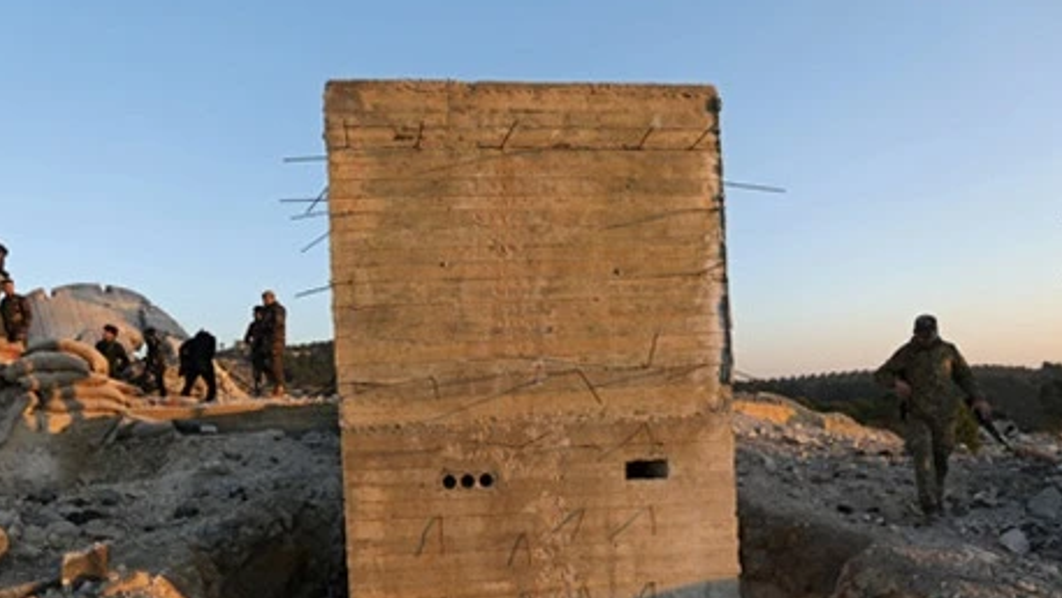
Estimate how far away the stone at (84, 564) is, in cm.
565.6
